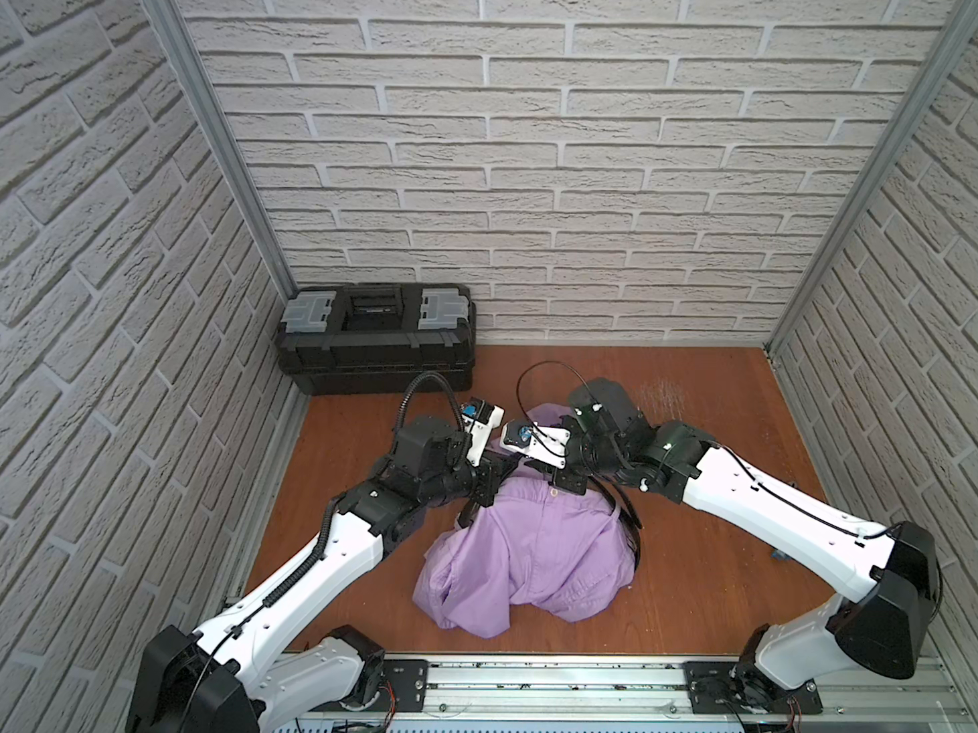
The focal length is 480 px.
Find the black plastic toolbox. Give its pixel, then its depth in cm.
(333, 339), 99.5 cm
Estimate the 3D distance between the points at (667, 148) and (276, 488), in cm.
101.1
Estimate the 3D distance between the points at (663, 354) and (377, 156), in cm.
78.4
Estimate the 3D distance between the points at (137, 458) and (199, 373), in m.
0.18
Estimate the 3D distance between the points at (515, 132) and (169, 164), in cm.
56.3
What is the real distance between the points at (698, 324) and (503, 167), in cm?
63.2
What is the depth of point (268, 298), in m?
1.07
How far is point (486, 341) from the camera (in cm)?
126.5
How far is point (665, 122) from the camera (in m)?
0.86
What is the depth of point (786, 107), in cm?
84.3
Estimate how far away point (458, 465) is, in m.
0.63
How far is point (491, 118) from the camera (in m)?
0.85
